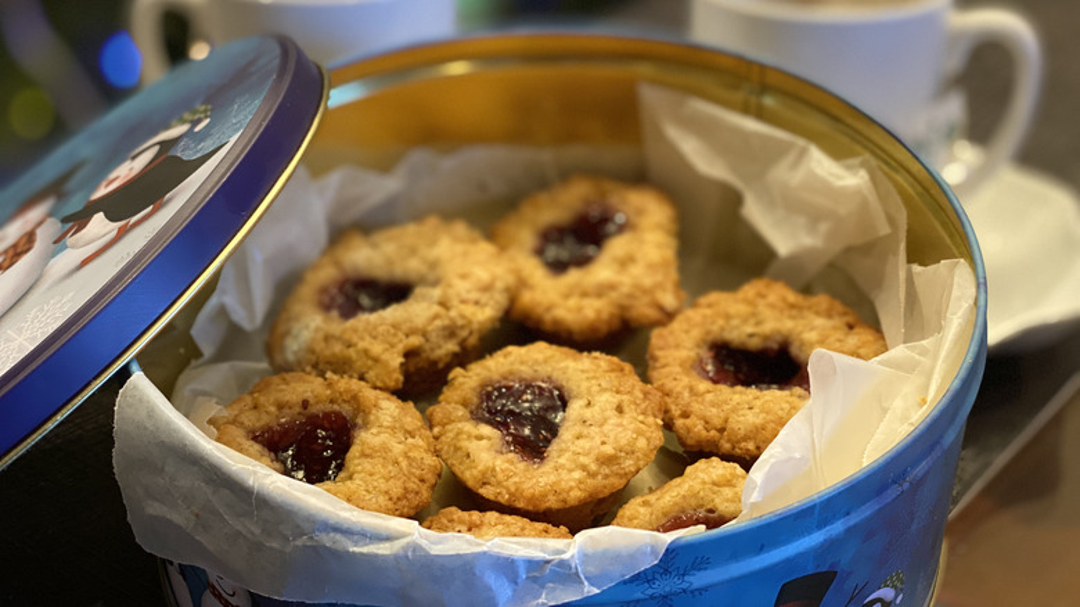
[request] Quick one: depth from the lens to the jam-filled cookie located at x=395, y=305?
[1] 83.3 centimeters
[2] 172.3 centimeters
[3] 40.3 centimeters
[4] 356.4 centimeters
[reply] [3]
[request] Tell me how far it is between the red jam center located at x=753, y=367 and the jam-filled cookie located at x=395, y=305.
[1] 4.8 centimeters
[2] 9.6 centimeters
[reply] [2]
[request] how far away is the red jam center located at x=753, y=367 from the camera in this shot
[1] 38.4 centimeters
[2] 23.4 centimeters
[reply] [1]
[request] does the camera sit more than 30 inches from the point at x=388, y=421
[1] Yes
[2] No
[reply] [2]
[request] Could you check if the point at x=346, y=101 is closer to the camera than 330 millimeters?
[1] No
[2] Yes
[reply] [1]
